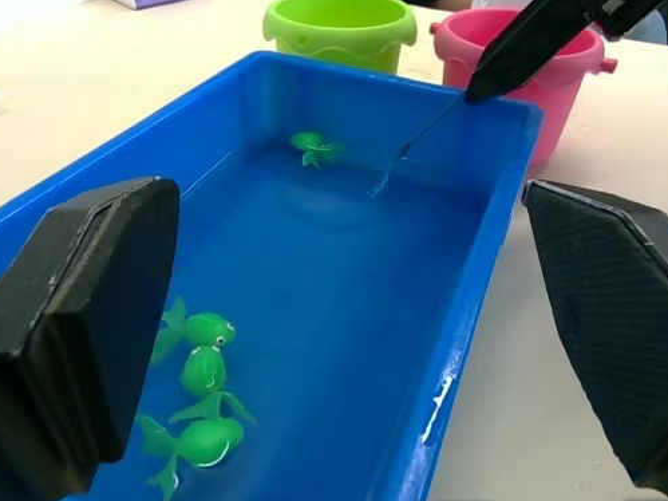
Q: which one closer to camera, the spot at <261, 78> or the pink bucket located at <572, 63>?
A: pink bucket located at <572, 63>
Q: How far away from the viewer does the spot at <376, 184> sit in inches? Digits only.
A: 14.2
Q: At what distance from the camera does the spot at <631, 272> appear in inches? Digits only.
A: 2.7
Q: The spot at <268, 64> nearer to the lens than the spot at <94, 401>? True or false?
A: false
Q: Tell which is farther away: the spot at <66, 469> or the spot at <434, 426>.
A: spot at <434, 426>
